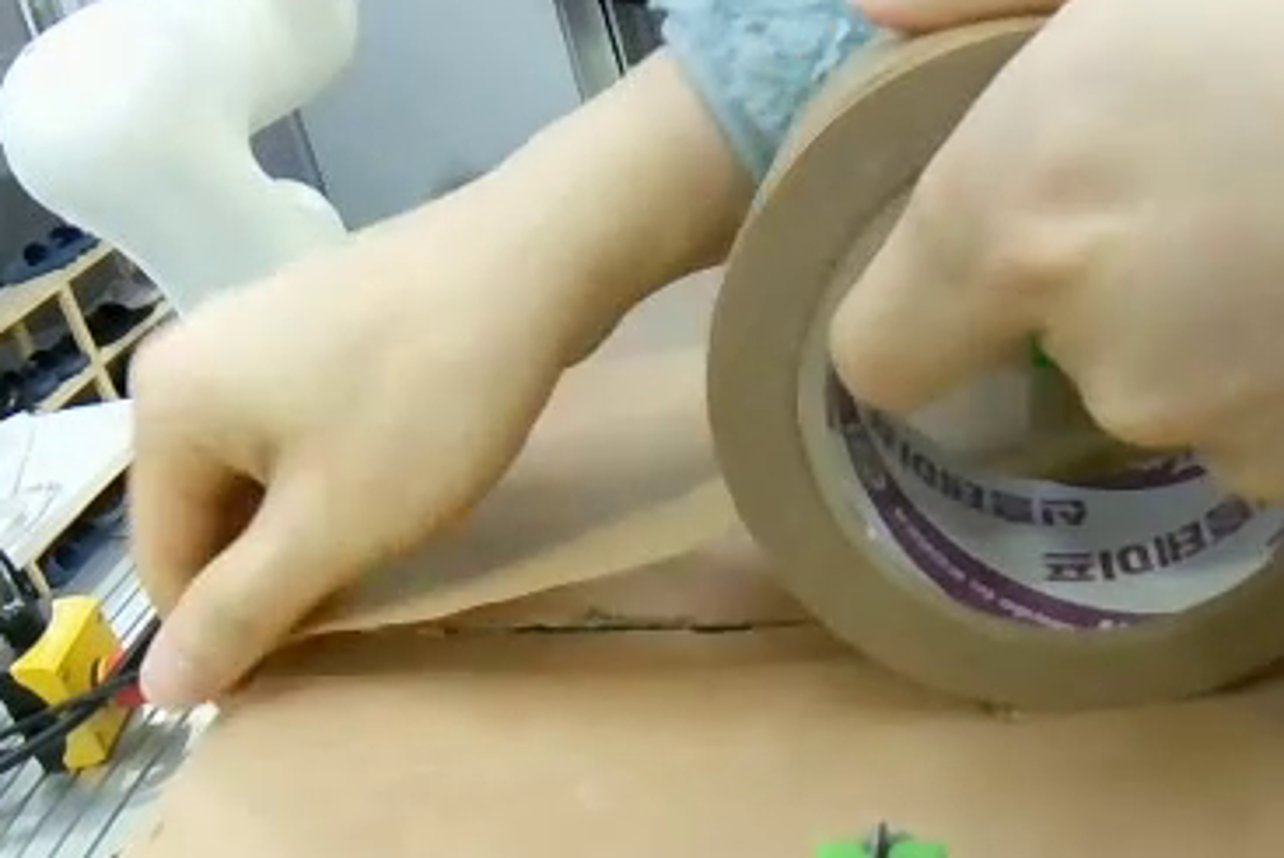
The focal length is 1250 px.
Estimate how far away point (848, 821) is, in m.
0.19
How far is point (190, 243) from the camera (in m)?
0.57
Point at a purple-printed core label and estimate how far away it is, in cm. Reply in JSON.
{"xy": [1138, 544], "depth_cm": 19.7}
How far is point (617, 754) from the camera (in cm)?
21.0
